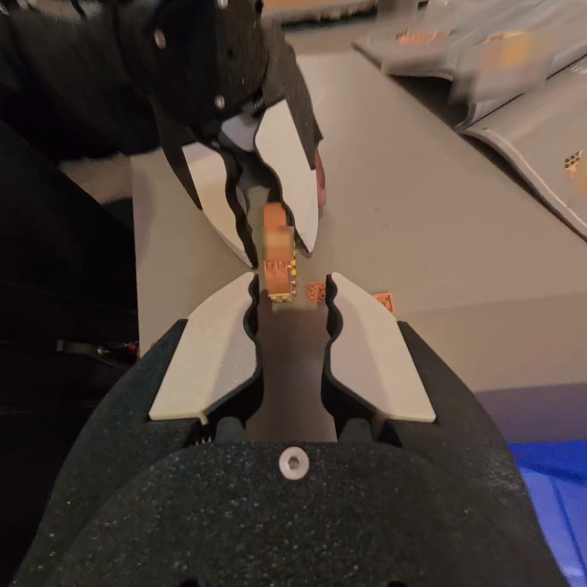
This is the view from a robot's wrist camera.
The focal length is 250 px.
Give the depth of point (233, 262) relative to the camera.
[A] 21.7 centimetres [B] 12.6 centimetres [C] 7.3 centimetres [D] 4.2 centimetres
A

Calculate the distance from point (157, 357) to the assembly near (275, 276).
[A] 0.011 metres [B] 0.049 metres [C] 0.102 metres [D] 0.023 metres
C

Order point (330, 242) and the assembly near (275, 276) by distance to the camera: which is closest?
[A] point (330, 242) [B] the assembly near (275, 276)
B

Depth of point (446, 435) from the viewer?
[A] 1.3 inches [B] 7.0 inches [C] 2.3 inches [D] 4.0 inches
C

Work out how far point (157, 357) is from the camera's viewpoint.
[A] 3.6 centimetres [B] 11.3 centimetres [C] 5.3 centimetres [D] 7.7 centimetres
D

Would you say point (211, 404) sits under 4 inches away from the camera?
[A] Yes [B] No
A

